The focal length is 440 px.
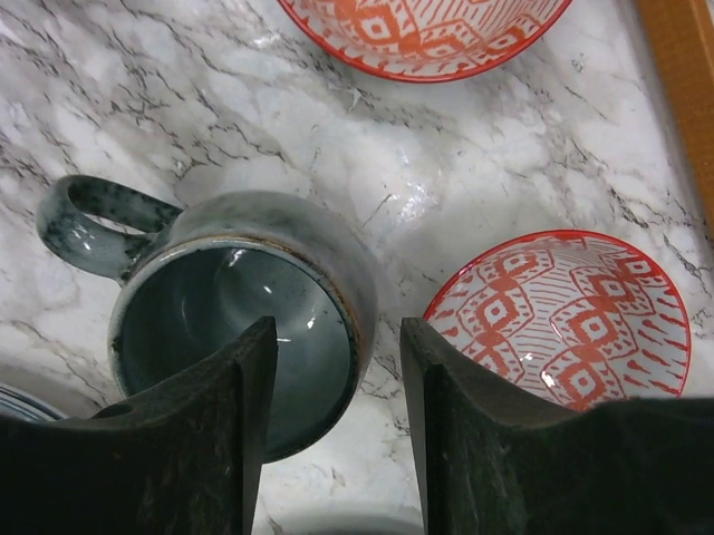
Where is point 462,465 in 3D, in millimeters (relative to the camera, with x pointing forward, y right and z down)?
(69, 16, 31)

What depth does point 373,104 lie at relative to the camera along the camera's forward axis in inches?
7.97

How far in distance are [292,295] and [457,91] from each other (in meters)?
0.125

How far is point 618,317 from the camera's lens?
20.4cm

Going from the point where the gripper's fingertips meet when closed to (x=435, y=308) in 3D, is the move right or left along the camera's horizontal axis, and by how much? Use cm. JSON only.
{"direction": "right", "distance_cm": 3.6}

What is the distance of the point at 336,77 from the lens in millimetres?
199

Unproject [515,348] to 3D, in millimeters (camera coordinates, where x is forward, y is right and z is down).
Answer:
(227, 81, 41)

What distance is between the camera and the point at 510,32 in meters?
0.153

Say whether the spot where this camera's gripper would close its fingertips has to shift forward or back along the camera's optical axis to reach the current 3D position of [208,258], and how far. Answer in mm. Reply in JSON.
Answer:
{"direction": "forward", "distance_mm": 49}

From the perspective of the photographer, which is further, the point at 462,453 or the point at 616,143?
the point at 616,143

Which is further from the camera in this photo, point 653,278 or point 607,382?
point 607,382

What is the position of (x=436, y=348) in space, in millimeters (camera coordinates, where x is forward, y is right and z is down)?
(110, 19, 20)

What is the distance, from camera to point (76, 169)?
203 mm

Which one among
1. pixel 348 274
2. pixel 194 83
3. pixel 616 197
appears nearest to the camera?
pixel 348 274

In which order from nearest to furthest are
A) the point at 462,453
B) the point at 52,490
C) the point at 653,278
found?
the point at 52,490, the point at 462,453, the point at 653,278

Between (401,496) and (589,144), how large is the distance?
0.220 meters

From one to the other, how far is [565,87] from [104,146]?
217 mm

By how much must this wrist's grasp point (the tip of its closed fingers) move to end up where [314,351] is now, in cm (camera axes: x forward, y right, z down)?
(6.4, -1.5, 2.1)

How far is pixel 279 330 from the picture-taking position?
0.221 meters

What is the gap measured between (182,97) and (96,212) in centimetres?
6.8

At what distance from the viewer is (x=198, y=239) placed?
5.06 inches

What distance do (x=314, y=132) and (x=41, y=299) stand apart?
0.160m

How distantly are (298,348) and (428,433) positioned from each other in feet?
0.423

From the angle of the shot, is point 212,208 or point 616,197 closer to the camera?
point 212,208

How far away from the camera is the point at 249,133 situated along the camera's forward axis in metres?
0.203

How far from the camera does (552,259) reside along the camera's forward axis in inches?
7.93

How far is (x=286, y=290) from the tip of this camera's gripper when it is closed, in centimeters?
7.4
